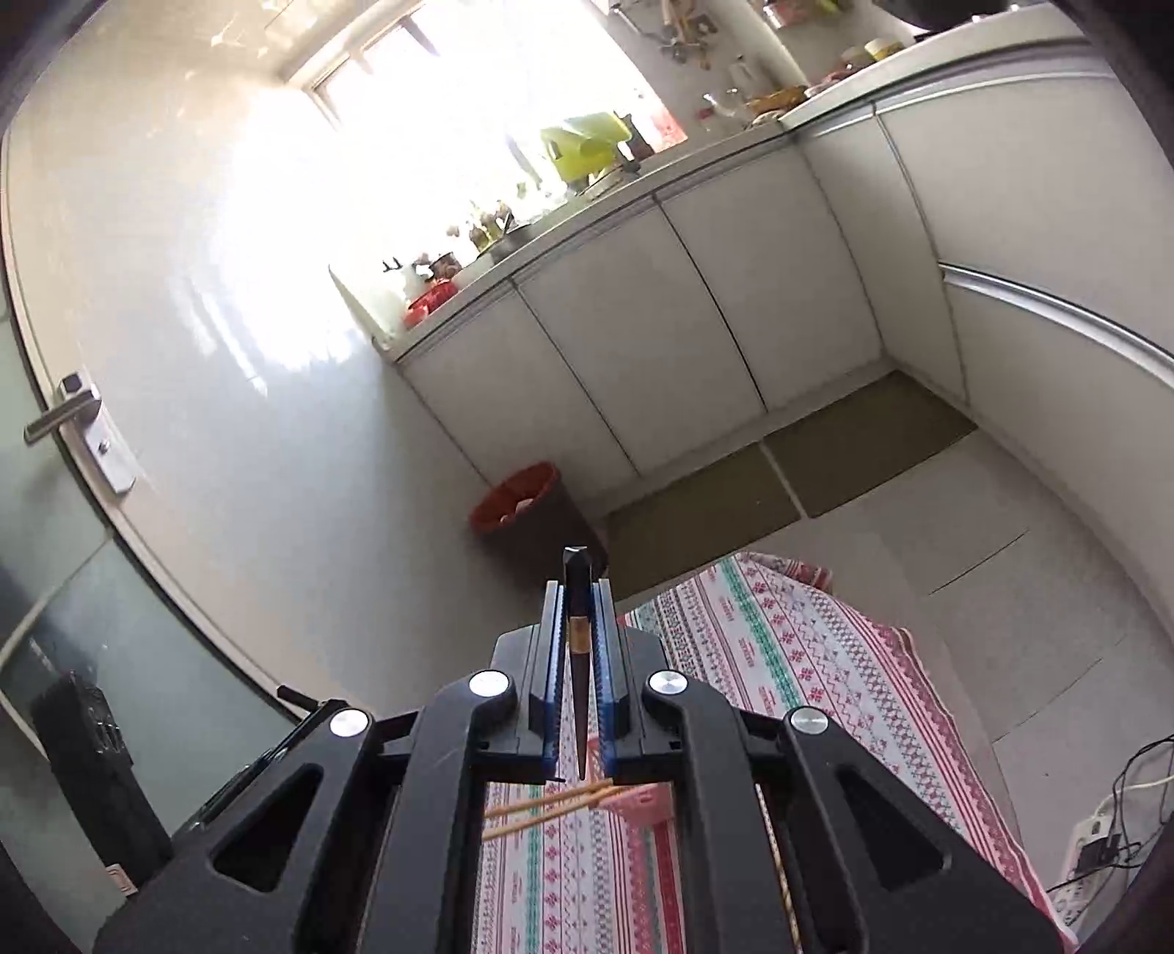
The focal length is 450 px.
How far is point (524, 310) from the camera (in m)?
1.064
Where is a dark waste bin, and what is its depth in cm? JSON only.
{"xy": [527, 534], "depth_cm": 106.7}
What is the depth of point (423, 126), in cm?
127.1
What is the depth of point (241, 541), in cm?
56.3
